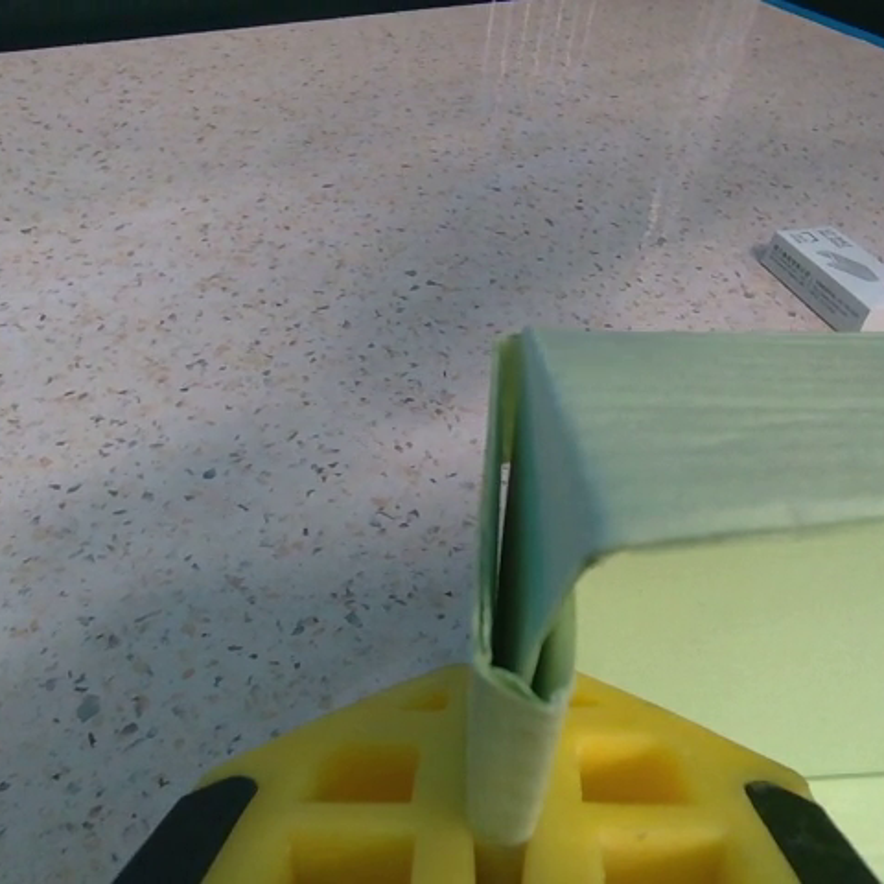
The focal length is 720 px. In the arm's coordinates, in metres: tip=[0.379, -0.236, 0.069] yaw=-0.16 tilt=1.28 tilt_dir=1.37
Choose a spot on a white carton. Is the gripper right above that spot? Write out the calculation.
White carton: pixel (853, 293)
Spot straight below the gripper: (497, 704)
Gap right in the picture ≈ 0.134 m
Gap up in the picture ≈ 0.183 m
Picture right, in the arm's axes = (cos(yaw), sin(yaw)) = (cos(-0.16), sin(-0.16)) = (0.987, -0.159)
Picture up, in the arm's axes = (-sin(yaw), cos(yaw)) = (0.159, 0.987)
Move = gap right × picture right + gap up × picture up = 0.134 × (0.987, -0.159) + 0.183 × (0.159, 0.987) = (0.161, 0.159) m
Goal = tip + move = (0.379, -0.236) + (0.161, 0.159) = (0.540, -0.077) m
Distance to move = √(0.161² + 0.159²) = 0.226 m
Lined up (within 0.02 m)? 0.226 ≥ 0.02, so no
